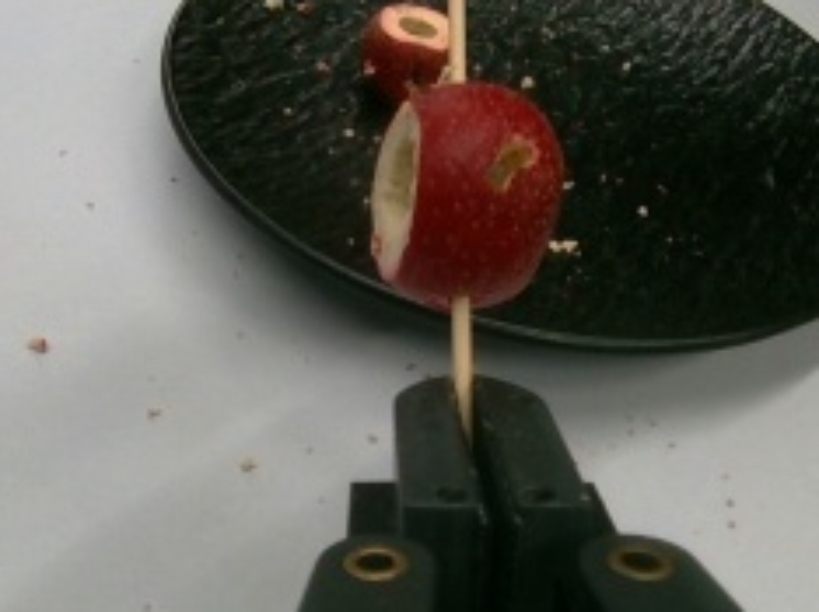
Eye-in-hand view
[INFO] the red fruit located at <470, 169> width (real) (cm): 2.3
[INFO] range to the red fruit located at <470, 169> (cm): 8.3
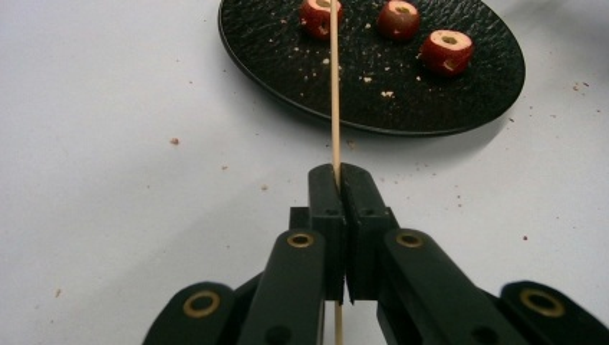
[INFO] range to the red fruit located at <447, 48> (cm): 19.1
